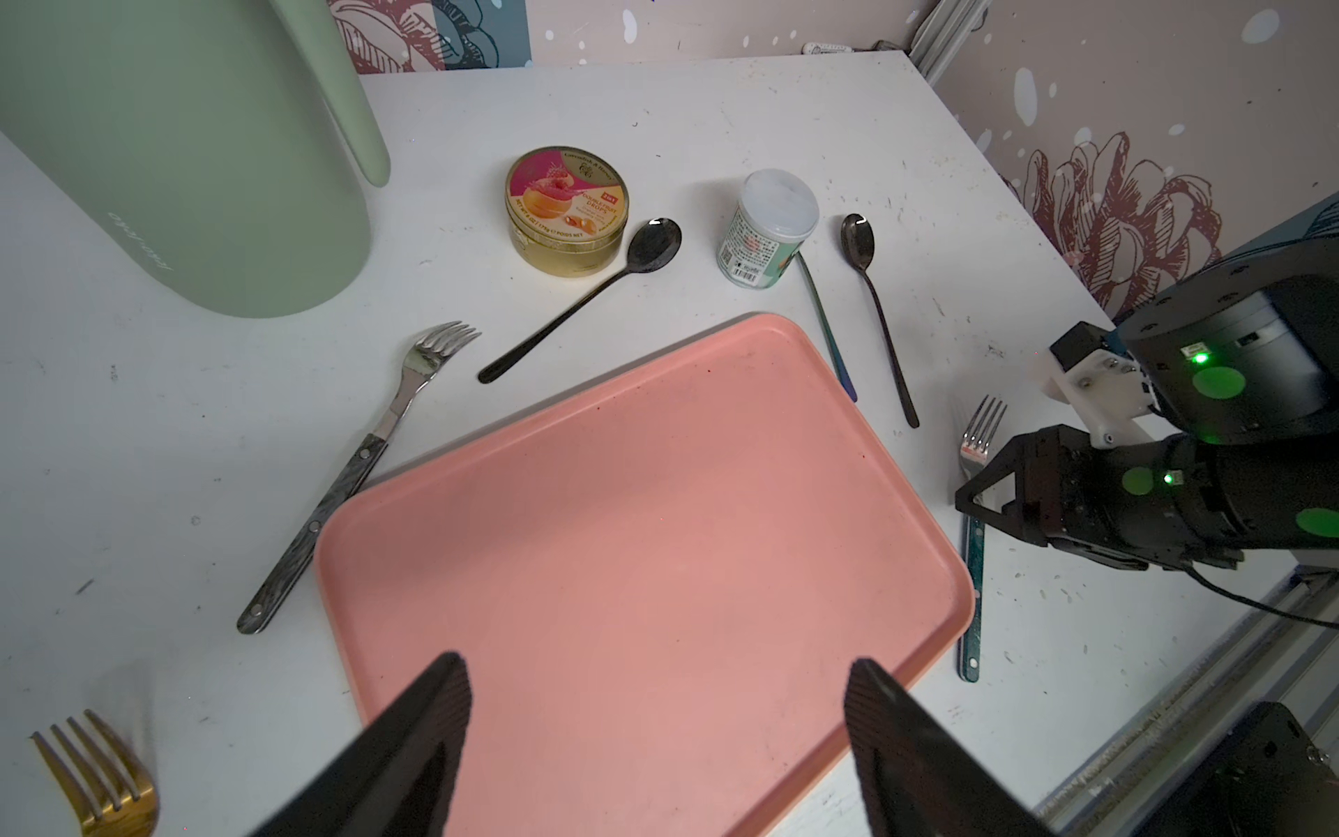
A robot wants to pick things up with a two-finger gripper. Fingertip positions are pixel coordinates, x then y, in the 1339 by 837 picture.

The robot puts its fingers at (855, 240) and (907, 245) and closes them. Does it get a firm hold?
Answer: No

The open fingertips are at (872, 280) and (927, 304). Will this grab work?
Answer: No

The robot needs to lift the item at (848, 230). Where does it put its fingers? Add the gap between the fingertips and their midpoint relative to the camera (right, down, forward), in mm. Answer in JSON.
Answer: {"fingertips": [[831, 256], [879, 266]], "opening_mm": 53, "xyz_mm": [192, -137, 465]}

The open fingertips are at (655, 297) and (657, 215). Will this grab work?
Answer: Yes

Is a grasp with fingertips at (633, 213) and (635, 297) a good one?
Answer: No

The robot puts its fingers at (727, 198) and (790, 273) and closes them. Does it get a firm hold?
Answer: Yes

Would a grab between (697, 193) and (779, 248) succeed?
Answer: No

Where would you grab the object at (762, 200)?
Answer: [[722, 204], [811, 256]]

